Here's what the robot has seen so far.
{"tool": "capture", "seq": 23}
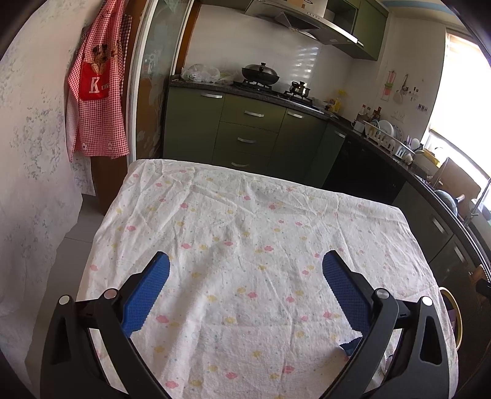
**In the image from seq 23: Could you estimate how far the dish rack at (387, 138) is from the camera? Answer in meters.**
1.046 m

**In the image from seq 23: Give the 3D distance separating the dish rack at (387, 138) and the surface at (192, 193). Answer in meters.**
1.463 m

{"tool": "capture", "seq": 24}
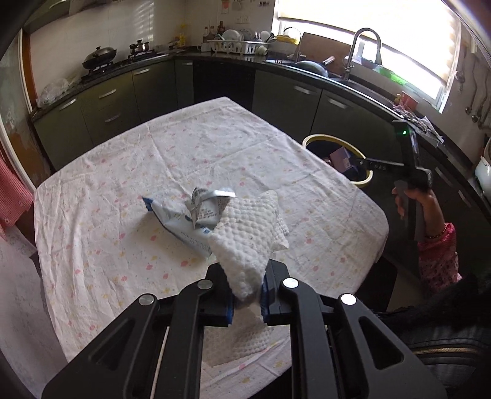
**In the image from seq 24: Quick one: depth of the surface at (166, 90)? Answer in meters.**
1.374 m

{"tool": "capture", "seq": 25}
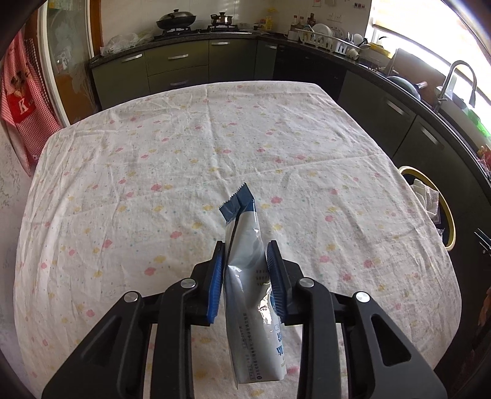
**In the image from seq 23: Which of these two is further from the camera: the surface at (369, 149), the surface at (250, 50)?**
the surface at (250, 50)

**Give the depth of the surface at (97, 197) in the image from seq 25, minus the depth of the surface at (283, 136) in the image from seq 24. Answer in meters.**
-0.274 m

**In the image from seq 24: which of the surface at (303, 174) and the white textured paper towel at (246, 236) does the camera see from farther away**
the surface at (303, 174)

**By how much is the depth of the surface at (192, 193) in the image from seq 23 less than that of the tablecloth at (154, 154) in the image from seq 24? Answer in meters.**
0.110 m

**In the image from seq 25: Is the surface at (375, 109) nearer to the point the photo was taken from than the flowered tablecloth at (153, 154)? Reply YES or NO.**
NO

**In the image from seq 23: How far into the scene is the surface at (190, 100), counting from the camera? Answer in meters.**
1.147 m

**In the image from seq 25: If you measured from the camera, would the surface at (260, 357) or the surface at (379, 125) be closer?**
the surface at (260, 357)

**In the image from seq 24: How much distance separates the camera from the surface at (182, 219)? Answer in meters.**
0.244 m

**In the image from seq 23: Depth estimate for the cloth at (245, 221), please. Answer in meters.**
0.252 m

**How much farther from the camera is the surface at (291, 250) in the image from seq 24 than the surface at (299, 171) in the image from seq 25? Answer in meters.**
0.044 m

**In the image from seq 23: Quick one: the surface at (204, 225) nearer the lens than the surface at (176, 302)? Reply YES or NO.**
NO

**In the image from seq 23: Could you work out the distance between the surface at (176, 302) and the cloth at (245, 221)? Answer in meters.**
0.139 m

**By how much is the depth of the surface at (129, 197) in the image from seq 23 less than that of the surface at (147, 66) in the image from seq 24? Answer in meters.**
0.857 m

